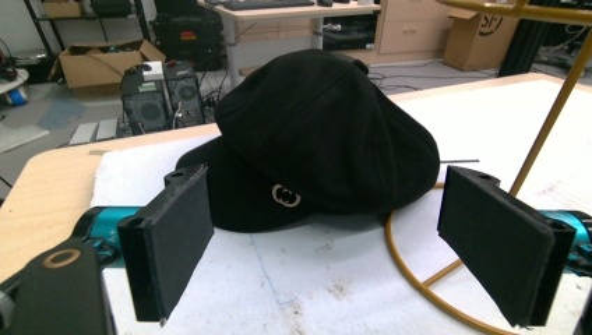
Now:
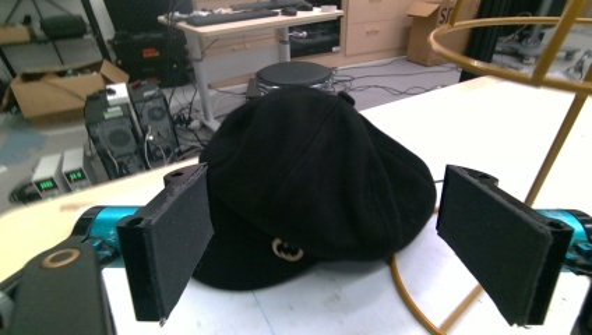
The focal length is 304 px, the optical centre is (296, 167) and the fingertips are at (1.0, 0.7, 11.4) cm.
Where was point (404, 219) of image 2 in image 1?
[402, 181]
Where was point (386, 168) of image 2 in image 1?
[389, 132]
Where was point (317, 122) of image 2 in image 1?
[328, 81]
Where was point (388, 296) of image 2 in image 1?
[378, 252]
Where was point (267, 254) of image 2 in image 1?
[266, 198]
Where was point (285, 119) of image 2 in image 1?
[296, 75]
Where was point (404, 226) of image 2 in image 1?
[400, 187]
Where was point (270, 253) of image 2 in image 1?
[269, 198]
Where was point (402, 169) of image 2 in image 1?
[407, 136]
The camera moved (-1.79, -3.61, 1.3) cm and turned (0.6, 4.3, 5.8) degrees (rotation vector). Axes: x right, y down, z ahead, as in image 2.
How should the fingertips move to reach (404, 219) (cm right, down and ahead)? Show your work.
Match in image 1: (402, 181)
Lens distortion: small
Without the rotation = (402, 181) rotated by (-0.6, -4.3, -5.8) degrees = (378, 174)
Disparity in y = 174 - 219 = -45 px
Pixels from centre = 174 - 167 = 7 px
Depth = (focal length * move down - pixels from centre * move ahead) / disparity = (304 * (-3.61) - 7 * 1.3) / (-45) = (-1097.44 - 9.1) / (-45) = -1106.54 / (-45) = 24.6 cm
Right of the camera = (x - centre x) * depth / focal length = (404 - 296) * 24.6 / 304 = 8.7 cm
Down from the camera = (y - centre y) * depth / focal length = (219 - 167) * 24.6 / 304 = 4.2 cm
Offset = (right, down, depth) - fingertips = (8.7, 4.2, 24.6) - (1.0, 0.7, 11.4) = (7.7, 3.5, 13.2) cm
Would the fingertips close on that exact spot? no
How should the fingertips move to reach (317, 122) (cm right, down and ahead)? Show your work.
Match in image 1: (328, 81)
Lens distortion: small
Without the rotation = (328, 81) rotated by (-0.6, -4.3, -5.8) degrees = (296, 83)
Disparity in y = 83 - 122 = -39 px
Pixels from centre = 83 - 167 = -84 px
Depth = (focal length * move down - pixels from centre * move ahead) / disparity = (304 * (-3.61) - (-84) * 1.3) / (-39) = (-1097.44 - (-109.2)) / (-39) = -988.24 / (-39) = 25.3 cm
Right of the camera = (x - centre x) * depth / focal length = (317 - 296) * 25.3 / 304 = 1.7 cm
Down from the camera = (y - centre y) * depth / focal length = (122 - 167) * 25.3 / 304 = -3.7 cm
Offset = (right, down, depth) - fingertips = (1.7, -3.7, 25.3) - (1.0, 0.7, 11.4) = (0.7, -4.4, 13.9) cm
Would the fingertips close on that exact spot? no
